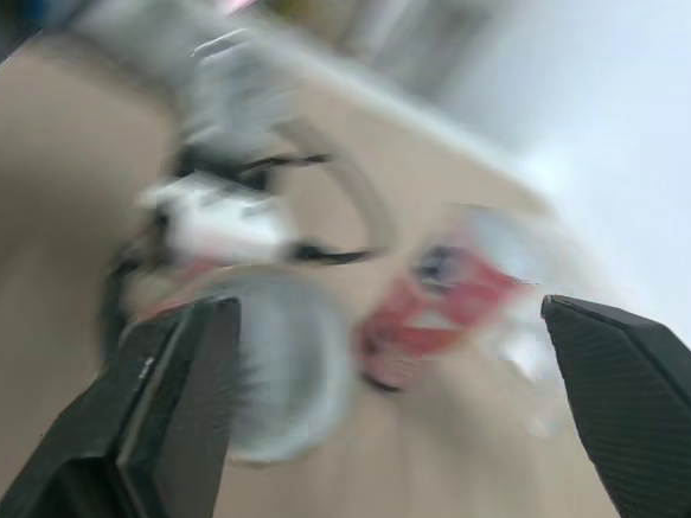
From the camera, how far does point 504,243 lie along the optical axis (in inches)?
11.53

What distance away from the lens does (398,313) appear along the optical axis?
1.072 ft

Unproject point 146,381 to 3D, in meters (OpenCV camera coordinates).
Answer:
(-0.028, 0.017, 0.063)

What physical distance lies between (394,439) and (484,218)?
0.17 meters

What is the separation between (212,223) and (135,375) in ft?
0.52

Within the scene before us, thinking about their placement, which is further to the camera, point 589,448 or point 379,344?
point 379,344

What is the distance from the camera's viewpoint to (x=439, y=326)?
0.30 metres

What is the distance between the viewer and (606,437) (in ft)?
0.26

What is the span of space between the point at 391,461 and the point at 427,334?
9.1 cm

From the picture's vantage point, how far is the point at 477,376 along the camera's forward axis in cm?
41.9

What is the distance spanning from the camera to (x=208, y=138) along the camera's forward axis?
236mm

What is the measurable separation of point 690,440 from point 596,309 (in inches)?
1.15

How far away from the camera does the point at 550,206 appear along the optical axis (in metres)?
0.81

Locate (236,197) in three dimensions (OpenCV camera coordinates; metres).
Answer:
(-0.055, -0.031, 0.232)

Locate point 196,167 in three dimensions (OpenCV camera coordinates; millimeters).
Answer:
(-75, -46, 233)

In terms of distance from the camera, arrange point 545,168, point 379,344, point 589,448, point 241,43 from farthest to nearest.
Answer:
point 545,168, point 379,344, point 241,43, point 589,448

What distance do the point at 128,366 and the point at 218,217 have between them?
159mm

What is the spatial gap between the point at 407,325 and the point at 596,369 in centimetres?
23.9

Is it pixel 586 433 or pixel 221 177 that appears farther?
pixel 221 177

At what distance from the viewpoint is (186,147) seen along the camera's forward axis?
23.5 cm

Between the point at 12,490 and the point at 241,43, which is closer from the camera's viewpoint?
the point at 12,490

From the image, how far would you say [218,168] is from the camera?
0.24 meters

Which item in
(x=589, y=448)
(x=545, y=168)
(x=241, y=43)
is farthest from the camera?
(x=545, y=168)
